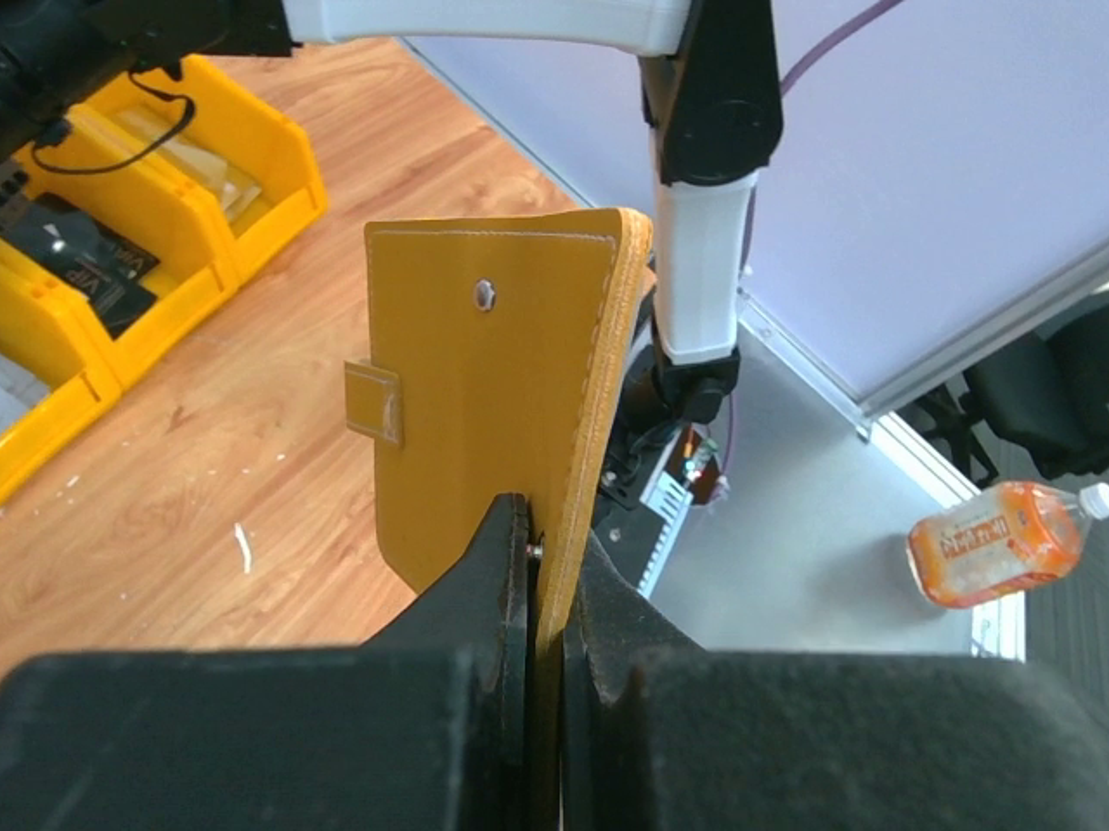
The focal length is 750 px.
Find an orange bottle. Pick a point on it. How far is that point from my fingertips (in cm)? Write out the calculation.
Where the fingertips would meet: pixel (548, 516), depth: about 14.9 cm
Orange bottle: pixel (995, 546), depth: about 74.7 cm
Forward = object depth - fingertip depth = 74.7 - 14.9 = 59.8 cm
Right of the fingertips: about 44.7 cm
Down from the fingertips: about 10.5 cm
Total distance = sqrt(forward^2 + right^2 + down^2) = sqrt(59.8^2 + 44.7^2 + 10.5^2) = 75.4 cm
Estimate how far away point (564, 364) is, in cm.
11.3
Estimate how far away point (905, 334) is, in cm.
87.8
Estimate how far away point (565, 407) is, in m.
0.113
